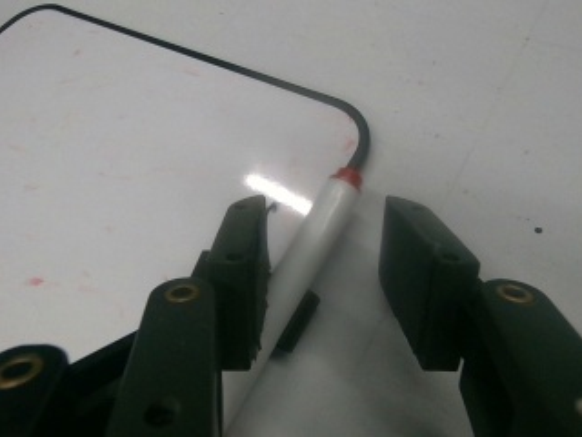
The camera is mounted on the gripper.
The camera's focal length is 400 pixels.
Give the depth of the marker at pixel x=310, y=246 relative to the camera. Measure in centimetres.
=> Roughly 11.4 cm.
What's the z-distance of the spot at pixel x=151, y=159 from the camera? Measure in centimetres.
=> Roughly 14.3 cm.
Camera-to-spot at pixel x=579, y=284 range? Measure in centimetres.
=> Roughly 10.3 cm.
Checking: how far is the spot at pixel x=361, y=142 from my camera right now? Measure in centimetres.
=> Roughly 13.1 cm.
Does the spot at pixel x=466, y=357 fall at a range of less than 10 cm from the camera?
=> Yep.
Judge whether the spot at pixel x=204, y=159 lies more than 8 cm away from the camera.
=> Yep.
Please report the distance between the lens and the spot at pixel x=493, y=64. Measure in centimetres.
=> Roughly 14.3 cm.
